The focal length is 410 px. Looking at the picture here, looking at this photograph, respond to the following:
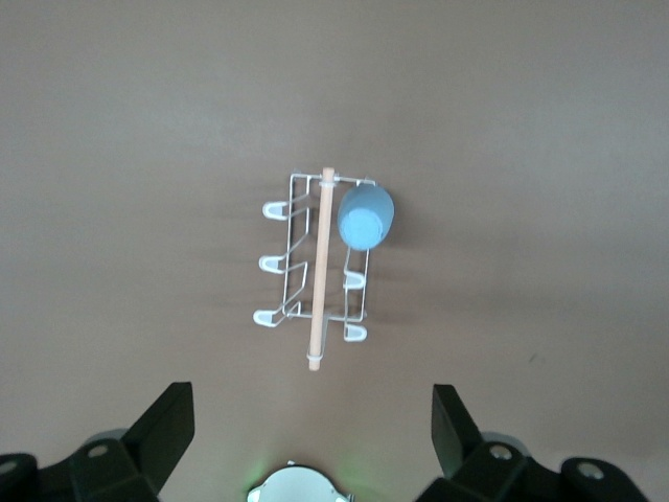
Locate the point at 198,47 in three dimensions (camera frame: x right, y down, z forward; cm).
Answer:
(-21.1, -31.4, 60.6)

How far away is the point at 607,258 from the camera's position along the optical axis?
2.116 feet

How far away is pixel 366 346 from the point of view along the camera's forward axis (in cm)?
69.2

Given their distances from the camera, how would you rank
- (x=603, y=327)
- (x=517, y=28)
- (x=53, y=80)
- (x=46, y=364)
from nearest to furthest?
(x=517, y=28)
(x=53, y=80)
(x=603, y=327)
(x=46, y=364)

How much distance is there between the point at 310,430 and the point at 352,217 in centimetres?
44.1

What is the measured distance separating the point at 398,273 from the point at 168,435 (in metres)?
0.557

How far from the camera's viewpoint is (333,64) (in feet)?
1.981

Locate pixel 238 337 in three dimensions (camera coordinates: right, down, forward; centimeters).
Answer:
(-17.1, 14.1, 69.8)

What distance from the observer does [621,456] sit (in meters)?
0.714

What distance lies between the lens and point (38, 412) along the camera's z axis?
74.2cm

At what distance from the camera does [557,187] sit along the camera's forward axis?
62.6cm

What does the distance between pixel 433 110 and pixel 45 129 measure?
611 millimetres

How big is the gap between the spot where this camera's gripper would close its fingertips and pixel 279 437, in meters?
0.638

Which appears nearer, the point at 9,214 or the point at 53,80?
the point at 53,80

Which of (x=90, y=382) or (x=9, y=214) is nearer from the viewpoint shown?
(x=9, y=214)

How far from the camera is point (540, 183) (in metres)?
0.626

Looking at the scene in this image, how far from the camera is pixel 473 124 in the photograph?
2.012 ft

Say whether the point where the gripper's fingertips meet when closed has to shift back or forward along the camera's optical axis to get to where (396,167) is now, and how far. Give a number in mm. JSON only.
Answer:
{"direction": "forward", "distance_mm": 466}

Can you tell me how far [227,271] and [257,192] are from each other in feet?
0.463

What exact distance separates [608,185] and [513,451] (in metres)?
0.658

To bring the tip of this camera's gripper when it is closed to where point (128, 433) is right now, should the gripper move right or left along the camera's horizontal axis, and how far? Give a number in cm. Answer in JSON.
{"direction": "left", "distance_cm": 5.0}

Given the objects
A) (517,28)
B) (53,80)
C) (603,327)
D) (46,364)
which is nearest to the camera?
(517,28)

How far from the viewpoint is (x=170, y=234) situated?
666 millimetres

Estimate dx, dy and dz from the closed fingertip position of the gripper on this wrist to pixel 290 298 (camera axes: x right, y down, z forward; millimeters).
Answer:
(-69, 10, 514)

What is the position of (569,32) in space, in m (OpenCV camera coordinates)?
(0.336, -0.323, 0.582)

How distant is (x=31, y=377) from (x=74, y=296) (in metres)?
0.183
